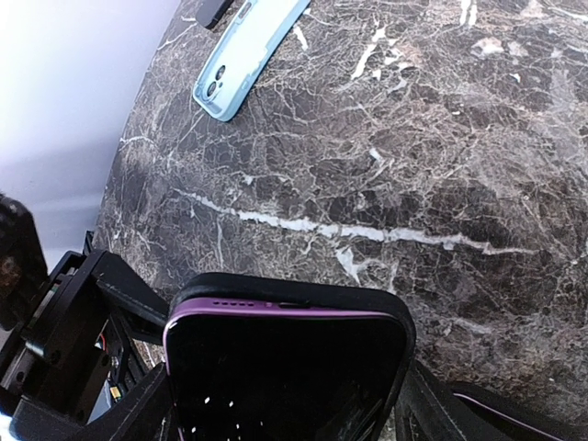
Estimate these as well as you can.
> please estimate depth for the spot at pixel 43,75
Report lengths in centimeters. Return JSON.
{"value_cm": 36.4}
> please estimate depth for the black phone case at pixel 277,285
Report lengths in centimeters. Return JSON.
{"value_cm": 8.4}
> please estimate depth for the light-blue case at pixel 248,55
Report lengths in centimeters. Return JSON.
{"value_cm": 23.4}
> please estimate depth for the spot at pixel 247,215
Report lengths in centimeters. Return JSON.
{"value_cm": 20.9}
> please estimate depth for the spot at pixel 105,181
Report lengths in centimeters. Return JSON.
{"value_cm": 49.8}
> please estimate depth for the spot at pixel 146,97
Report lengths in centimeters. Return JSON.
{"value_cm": 40.8}
